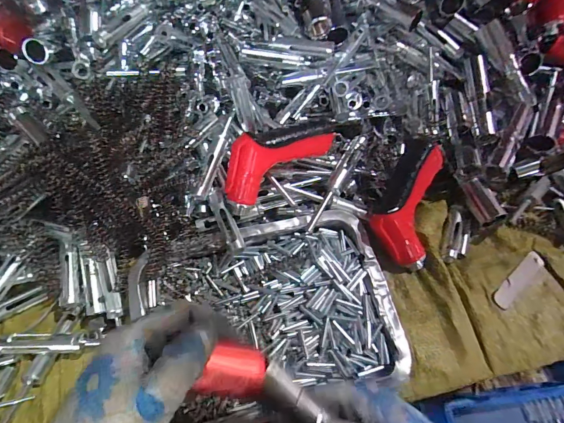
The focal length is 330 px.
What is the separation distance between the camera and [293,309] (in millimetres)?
347

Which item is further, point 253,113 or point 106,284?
point 253,113

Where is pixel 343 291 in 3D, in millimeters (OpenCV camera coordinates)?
(61, 82, 350)

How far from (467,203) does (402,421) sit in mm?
271

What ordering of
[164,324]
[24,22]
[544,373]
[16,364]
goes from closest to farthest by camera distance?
[164,324] → [16,364] → [24,22] → [544,373]

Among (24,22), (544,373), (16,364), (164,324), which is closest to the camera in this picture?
(164,324)

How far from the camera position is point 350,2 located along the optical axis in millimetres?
444

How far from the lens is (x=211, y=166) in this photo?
13.79 inches

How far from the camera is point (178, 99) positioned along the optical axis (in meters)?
0.36

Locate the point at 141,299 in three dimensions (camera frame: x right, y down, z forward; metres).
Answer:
(-0.142, 0.089, 0.323)

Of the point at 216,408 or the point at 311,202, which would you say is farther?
the point at 311,202

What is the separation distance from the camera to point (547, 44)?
1.600ft

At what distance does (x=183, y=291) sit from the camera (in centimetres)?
34.1

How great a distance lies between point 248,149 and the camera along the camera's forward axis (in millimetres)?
326

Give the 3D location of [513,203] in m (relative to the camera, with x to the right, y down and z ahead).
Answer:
(0.275, -0.010, 0.429)

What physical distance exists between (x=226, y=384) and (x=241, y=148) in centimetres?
20.9

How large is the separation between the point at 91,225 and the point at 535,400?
3.073 feet

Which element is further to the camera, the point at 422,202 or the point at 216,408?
the point at 422,202

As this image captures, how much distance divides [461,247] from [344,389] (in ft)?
0.76

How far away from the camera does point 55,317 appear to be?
32.2cm

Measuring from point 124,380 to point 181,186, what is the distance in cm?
22.9

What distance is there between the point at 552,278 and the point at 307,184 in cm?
28.9

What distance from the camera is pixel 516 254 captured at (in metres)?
0.40
